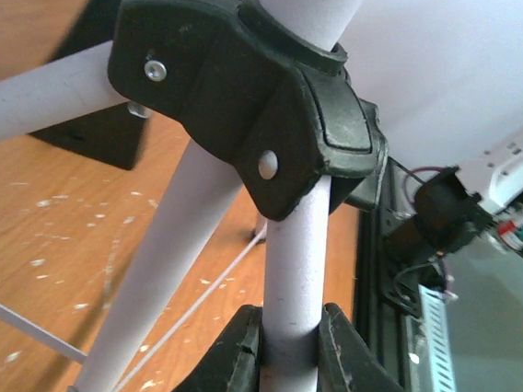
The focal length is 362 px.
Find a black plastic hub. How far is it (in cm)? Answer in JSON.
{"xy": [258, 93], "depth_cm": 8.2}
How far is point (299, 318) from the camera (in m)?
0.077
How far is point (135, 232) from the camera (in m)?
0.328
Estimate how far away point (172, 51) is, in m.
0.084
